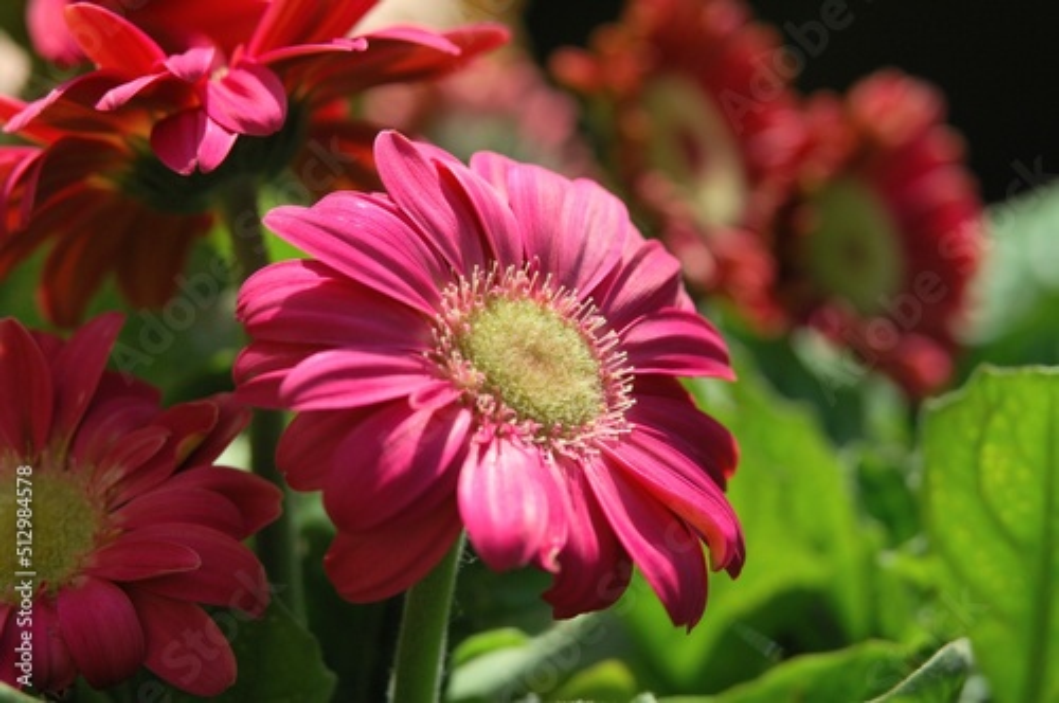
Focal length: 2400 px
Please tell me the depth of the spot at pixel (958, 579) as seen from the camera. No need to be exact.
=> 440 millimeters from the camera.
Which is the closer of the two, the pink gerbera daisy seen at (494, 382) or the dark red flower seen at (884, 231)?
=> The pink gerbera daisy, by the look of it.
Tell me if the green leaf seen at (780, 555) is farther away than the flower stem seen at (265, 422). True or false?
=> True.
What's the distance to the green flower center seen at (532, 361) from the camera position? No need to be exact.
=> The camera is 363 millimeters from the green flower center seen at (532, 361).
